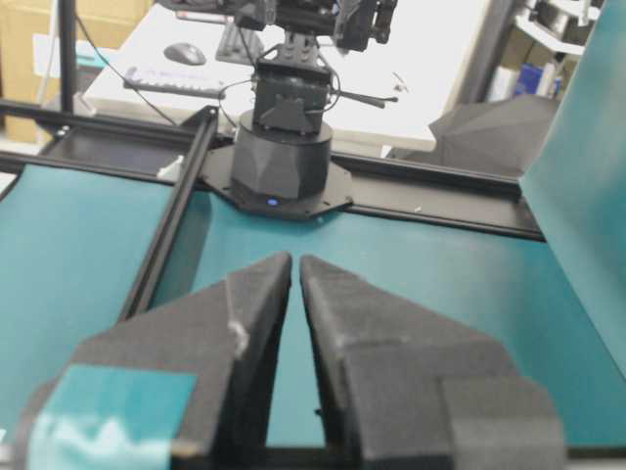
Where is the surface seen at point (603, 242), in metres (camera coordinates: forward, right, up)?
(0.716, 0.331, 0.002)

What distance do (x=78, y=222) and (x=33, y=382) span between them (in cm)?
24.9

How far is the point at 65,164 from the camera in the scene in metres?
0.81

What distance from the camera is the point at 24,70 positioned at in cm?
231.6

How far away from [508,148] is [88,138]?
107.5 cm

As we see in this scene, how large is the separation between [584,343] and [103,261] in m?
0.52

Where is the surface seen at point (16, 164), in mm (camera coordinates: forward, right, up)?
(800, -369, 100)

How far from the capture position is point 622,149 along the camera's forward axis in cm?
69.3

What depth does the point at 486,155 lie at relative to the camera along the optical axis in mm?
1545

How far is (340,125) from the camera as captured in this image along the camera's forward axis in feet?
4.30

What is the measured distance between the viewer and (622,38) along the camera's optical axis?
0.72 metres

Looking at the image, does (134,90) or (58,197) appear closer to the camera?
(58,197)

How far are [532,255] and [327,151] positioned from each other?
0.30 metres

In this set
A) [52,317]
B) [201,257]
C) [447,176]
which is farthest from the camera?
[447,176]

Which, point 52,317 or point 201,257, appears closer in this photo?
point 52,317

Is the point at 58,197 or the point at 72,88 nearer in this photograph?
the point at 58,197

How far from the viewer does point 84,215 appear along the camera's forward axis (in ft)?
2.38

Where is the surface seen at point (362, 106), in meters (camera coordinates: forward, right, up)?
(1.444, 0.121, 0.313)

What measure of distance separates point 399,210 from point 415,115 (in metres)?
0.66

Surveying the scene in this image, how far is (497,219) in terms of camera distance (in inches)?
35.68

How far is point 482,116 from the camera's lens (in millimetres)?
1793

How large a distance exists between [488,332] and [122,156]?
0.54m

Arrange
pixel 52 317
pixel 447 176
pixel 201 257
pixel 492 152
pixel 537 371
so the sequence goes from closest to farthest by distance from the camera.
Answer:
1. pixel 52 317
2. pixel 537 371
3. pixel 201 257
4. pixel 447 176
5. pixel 492 152
